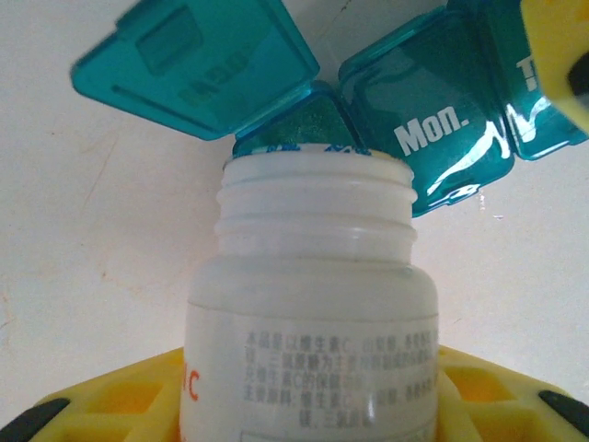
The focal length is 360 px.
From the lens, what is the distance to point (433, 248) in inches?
4.74

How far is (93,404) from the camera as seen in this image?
66 millimetres

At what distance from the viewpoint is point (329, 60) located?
93 millimetres

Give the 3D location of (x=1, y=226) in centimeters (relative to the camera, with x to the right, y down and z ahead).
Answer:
(-9.8, 0.2, 12.0)

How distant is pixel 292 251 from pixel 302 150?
0.018m

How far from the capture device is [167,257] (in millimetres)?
124

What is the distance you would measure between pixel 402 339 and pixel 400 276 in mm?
11

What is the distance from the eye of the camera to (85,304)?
13.6cm

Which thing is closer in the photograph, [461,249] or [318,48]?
[318,48]

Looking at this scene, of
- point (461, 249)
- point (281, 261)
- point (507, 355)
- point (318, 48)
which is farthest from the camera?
point (507, 355)

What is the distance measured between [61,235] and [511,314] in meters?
0.163

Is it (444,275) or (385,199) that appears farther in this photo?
(444,275)

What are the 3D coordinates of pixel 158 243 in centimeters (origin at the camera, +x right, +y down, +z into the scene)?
(-4.6, 0.8, 12.2)

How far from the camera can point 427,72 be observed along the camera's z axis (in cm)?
7.3

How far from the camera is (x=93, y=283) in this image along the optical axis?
13.1cm

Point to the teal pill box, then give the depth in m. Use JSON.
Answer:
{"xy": [433, 129], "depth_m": 0.077}

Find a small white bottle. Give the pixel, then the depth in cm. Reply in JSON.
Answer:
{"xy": [313, 304], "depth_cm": 5.7}

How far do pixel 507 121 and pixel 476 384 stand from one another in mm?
55

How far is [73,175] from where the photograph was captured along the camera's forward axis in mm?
110
